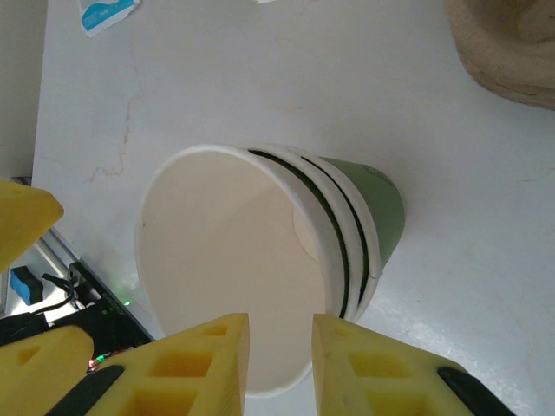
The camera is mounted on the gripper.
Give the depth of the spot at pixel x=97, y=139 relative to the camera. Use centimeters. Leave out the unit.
40.0
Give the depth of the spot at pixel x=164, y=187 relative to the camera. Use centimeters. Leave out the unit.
13.6
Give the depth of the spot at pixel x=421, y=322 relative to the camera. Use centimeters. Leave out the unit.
22.1
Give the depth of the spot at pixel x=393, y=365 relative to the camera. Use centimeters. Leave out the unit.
7.1
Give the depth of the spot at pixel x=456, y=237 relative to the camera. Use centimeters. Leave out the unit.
20.3
